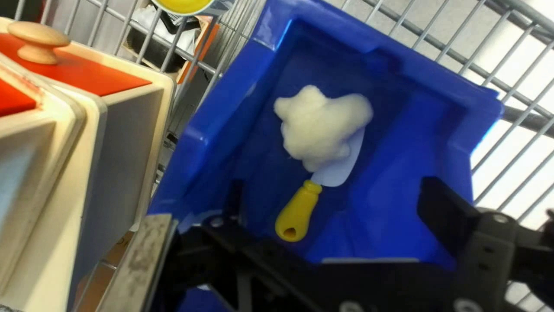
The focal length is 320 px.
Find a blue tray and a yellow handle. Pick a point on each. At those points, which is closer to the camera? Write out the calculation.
Blue tray: pixel (310, 47), depth ~ 21.1 cm
Yellow handle: pixel (293, 219), depth ~ 25.2 cm
Comparison: 21.1 < 25.2
Answer: blue tray
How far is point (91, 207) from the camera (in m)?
0.201
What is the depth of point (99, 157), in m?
0.190
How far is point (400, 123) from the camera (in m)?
0.226
